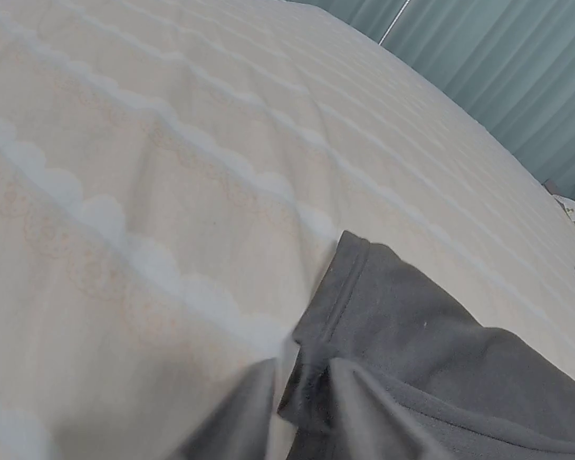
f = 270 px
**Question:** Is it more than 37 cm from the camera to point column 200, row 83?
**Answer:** Nope.

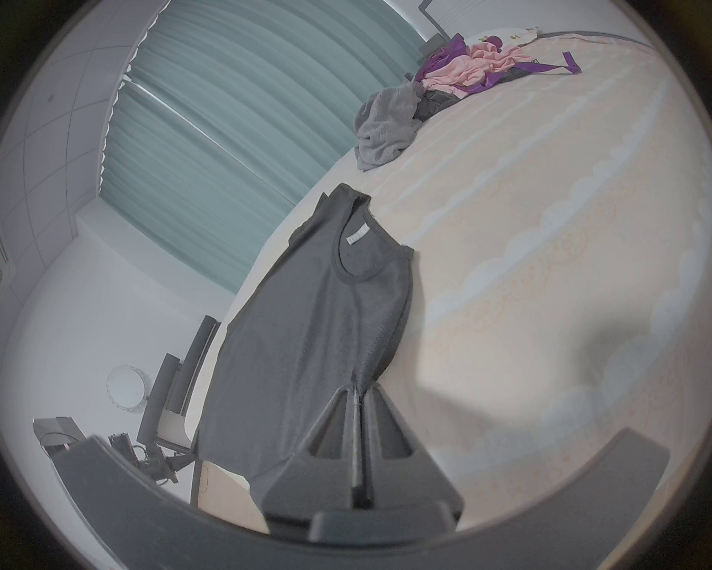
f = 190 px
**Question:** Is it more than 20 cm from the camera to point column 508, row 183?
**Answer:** Nope.

